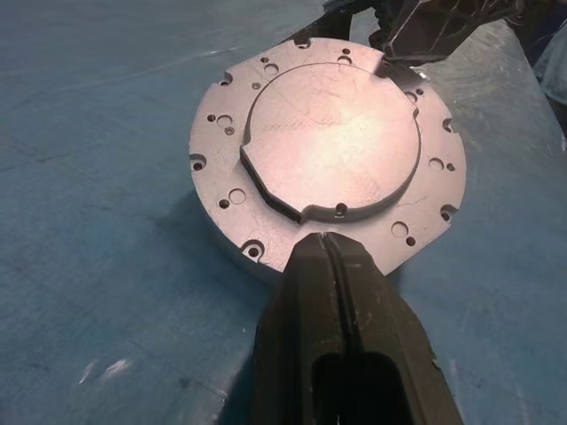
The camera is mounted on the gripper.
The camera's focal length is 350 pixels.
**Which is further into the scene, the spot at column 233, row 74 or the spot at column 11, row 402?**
The spot at column 233, row 74

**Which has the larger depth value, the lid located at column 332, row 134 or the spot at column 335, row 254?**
The lid located at column 332, row 134

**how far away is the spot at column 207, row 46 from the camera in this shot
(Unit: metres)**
About 0.288 m

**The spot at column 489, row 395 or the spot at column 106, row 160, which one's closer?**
The spot at column 489, row 395

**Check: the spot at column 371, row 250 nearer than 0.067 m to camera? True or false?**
False

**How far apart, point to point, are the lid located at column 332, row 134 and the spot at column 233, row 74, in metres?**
About 0.044 m

